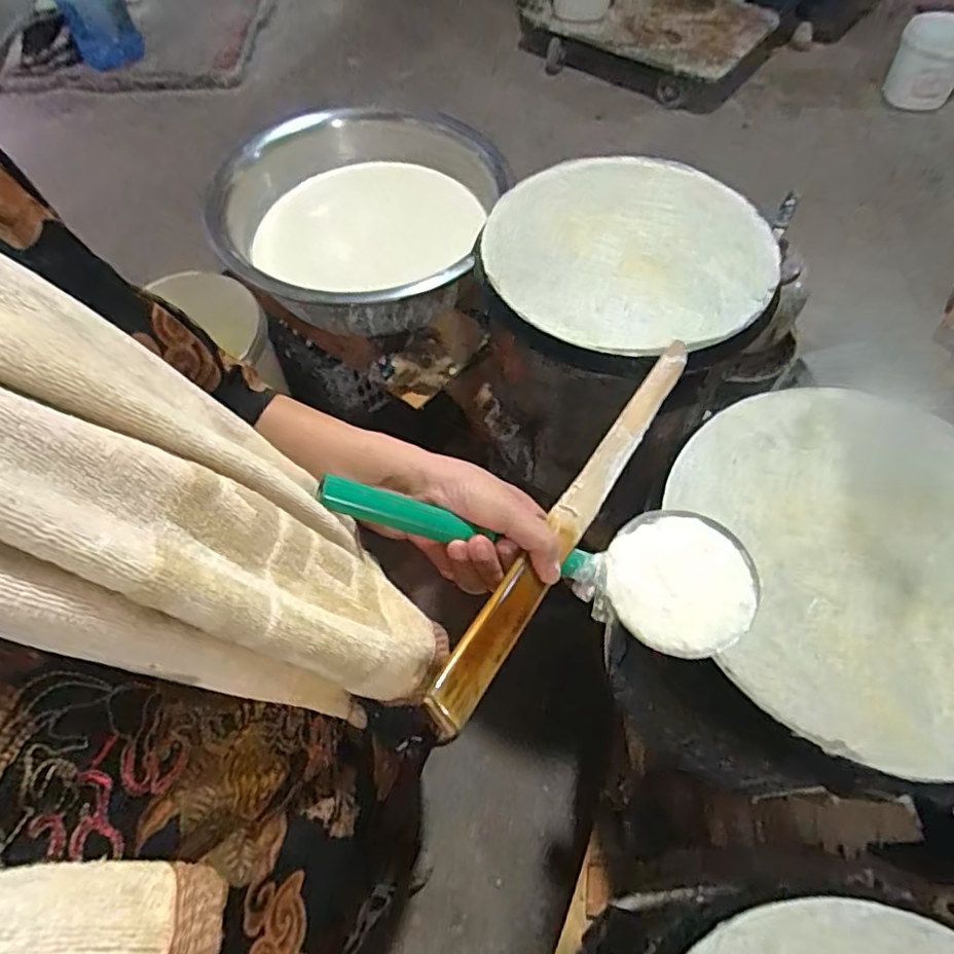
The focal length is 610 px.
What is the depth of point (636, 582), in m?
0.374
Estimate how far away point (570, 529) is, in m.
0.419
